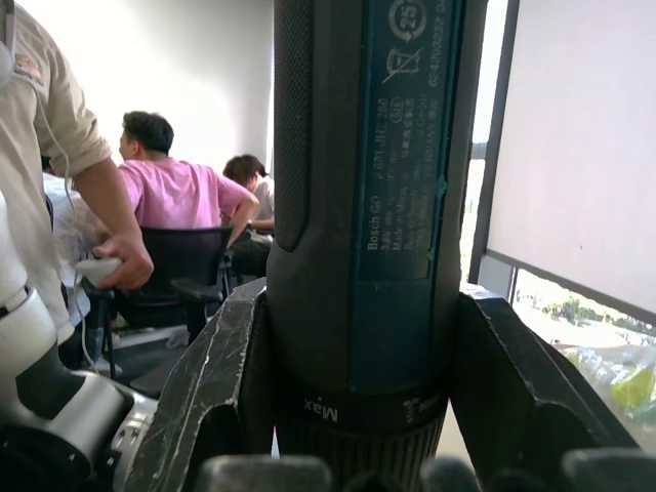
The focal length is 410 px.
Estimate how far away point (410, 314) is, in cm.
7.0
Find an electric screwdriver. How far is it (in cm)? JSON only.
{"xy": [376, 76], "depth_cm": 5.9}
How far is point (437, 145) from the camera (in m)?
0.06
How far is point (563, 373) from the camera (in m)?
0.06
